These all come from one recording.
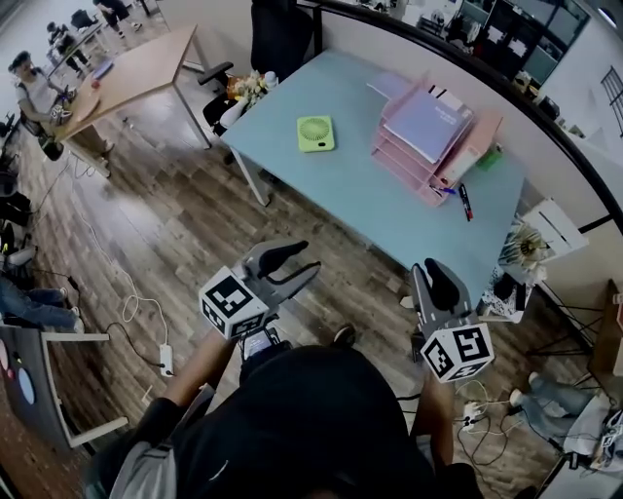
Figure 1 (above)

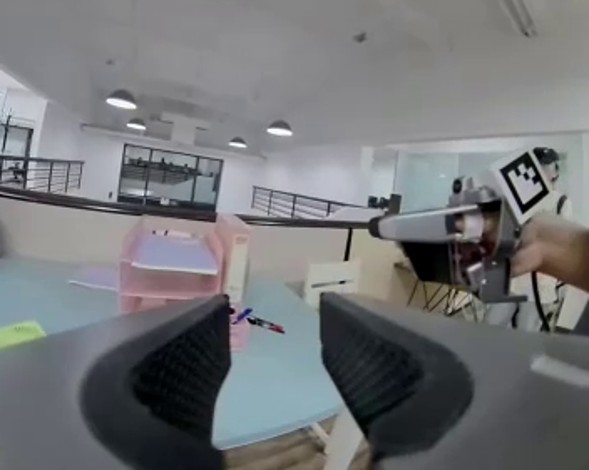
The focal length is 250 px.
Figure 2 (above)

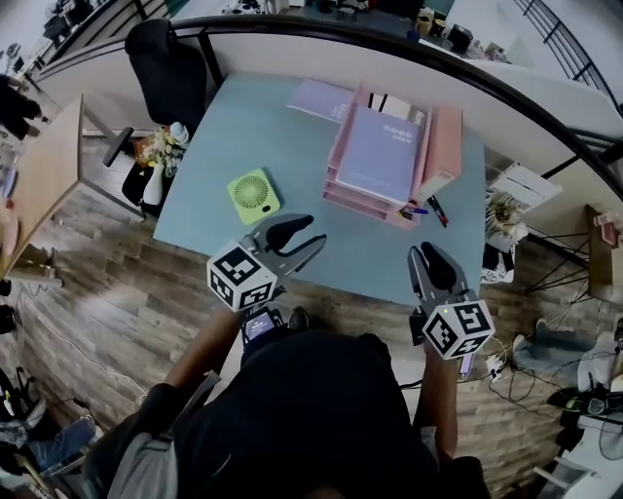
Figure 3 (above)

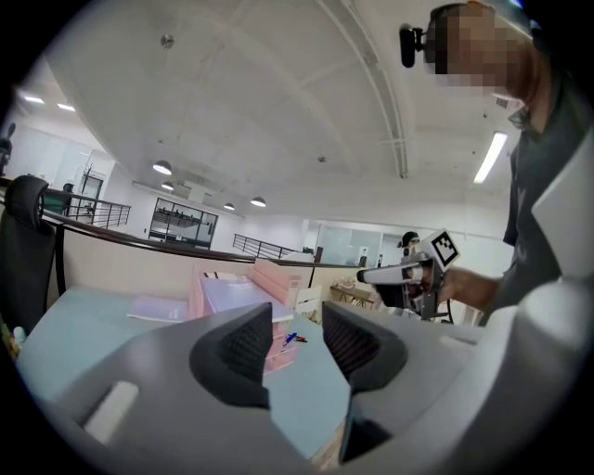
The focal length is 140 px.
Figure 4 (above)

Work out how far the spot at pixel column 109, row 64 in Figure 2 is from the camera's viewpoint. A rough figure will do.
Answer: Approximately 3.3 m.
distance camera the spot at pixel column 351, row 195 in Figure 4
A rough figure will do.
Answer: 3.7 m or so.
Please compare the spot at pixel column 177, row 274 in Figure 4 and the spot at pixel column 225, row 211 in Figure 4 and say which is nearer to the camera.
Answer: The spot at pixel column 177, row 274 in Figure 4 is nearer the lens.
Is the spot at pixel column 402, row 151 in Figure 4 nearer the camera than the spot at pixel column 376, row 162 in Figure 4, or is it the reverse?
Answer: Closer: the spot at pixel column 402, row 151 in Figure 4
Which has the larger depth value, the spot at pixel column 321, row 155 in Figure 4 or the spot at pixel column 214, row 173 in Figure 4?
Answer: The spot at pixel column 214, row 173 in Figure 4 is further.
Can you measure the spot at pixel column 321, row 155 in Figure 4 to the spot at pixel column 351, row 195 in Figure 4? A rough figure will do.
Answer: ~1.4 m
